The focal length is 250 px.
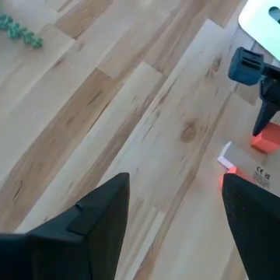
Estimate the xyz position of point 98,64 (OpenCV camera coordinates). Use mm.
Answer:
(-56, -102, 346)

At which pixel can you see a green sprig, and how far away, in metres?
[8,28], 0.329 metres

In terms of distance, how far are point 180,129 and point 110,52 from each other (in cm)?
14.4

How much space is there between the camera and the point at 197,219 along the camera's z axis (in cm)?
30.3

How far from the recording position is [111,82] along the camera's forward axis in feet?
1.117

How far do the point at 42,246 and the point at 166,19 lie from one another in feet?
1.357

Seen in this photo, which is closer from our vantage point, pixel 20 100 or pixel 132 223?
pixel 132 223

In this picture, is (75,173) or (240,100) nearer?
(75,173)

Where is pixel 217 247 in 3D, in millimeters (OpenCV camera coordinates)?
(94, 130, 296)

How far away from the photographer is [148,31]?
14.97 inches

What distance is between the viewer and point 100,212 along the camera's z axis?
2.78 inches

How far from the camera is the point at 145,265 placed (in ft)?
0.908

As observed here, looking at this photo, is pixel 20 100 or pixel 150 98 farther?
pixel 150 98

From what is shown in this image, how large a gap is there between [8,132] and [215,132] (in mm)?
261

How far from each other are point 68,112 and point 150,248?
18.9cm

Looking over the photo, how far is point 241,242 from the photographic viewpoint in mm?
86

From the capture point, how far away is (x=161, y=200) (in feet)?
0.993

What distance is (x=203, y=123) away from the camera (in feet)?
1.141
